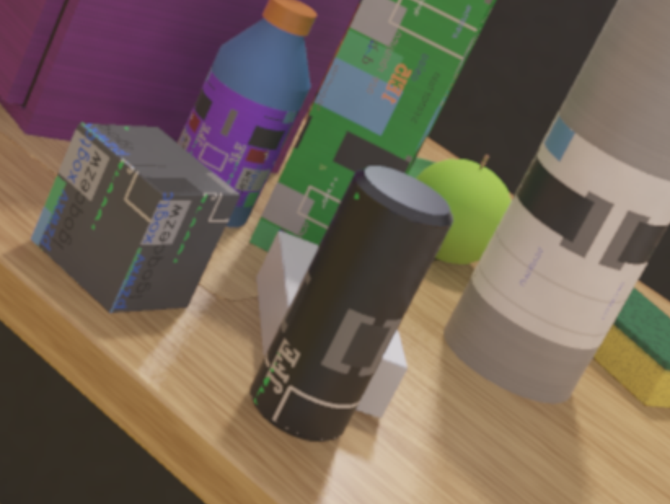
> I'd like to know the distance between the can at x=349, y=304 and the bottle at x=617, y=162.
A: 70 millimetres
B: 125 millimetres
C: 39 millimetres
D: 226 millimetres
D
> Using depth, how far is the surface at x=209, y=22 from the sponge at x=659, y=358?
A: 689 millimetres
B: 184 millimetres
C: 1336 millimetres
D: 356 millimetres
D
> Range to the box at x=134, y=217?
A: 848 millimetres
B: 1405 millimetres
A
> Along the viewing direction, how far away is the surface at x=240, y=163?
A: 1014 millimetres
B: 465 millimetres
A
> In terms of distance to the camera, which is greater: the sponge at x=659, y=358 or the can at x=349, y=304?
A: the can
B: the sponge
B
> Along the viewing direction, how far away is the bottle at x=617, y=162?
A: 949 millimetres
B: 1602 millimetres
A
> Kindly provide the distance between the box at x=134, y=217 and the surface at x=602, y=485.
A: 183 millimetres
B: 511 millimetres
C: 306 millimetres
C
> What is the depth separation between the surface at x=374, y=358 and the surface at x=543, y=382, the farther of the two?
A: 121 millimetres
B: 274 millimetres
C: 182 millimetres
C
